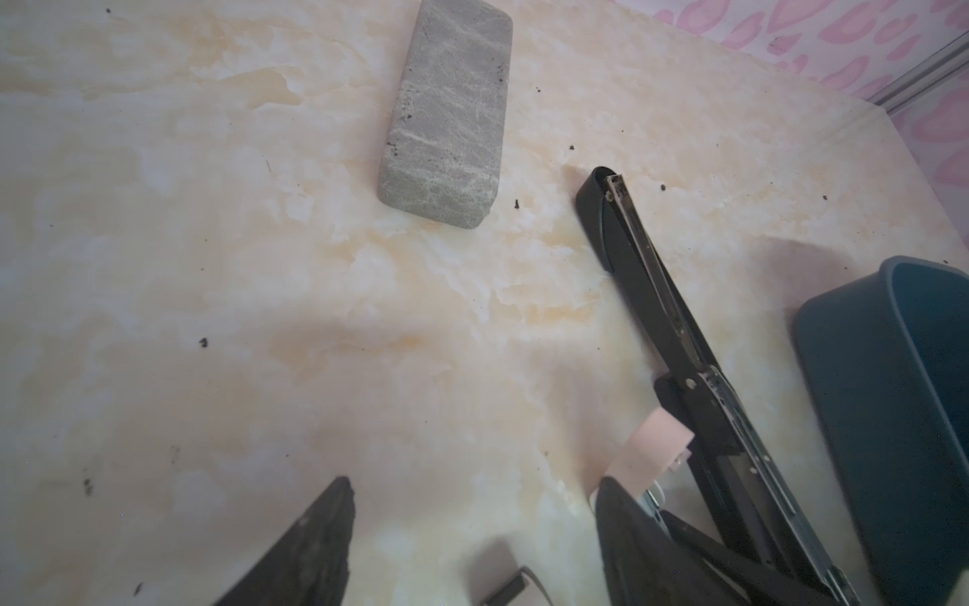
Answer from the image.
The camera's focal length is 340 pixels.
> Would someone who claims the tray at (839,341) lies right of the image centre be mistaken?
No.
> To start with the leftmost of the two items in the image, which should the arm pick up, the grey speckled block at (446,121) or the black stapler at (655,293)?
The grey speckled block.
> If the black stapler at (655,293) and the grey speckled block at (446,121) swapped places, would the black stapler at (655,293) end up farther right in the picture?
No.
